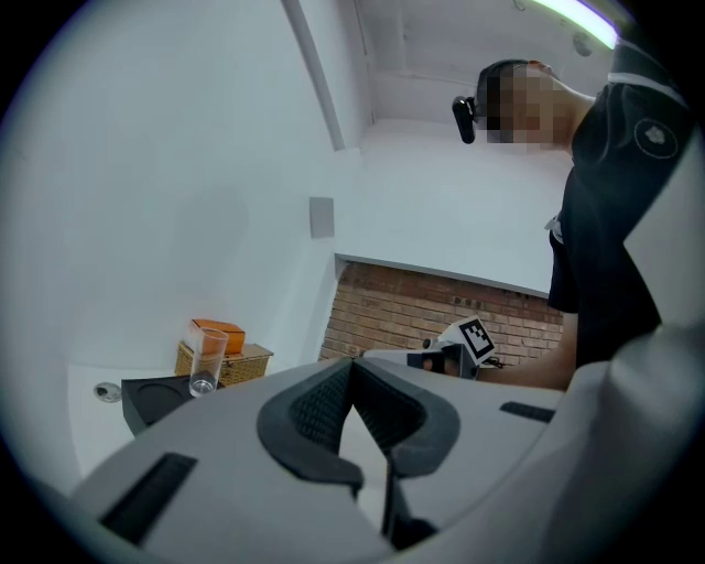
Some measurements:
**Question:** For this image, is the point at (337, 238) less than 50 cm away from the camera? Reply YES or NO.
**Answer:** NO

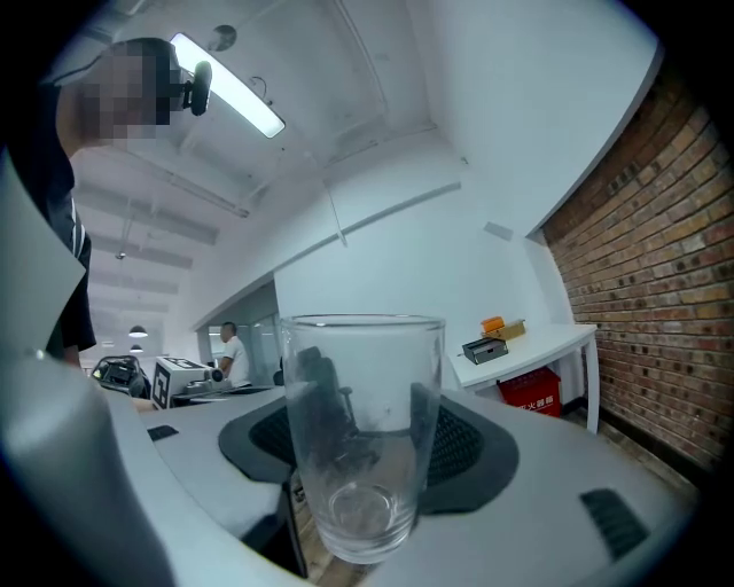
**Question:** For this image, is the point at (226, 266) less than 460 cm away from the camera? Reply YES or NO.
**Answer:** YES

